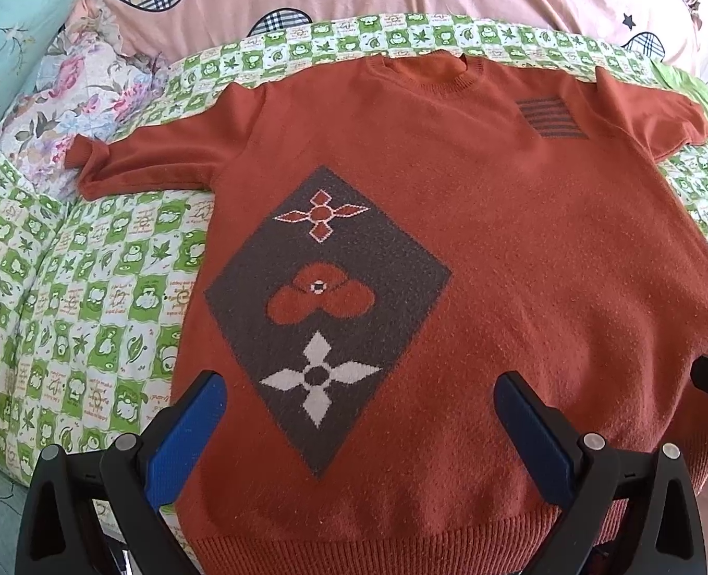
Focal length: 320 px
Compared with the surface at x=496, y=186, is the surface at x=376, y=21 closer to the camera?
no
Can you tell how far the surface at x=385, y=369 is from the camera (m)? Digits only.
0.183
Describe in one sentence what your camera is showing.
A rust-orange knitted sweater with a dark diamond design lies on a green and white patterned bed cover, with my gripper's two fingers at the bottom of the view.
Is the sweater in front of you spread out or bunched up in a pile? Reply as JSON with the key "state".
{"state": "spread out"}
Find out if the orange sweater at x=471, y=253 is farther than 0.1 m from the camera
yes
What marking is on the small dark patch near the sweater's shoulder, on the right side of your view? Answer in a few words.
Horizontal stripes
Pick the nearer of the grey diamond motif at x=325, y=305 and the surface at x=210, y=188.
grey diamond motif at x=325, y=305
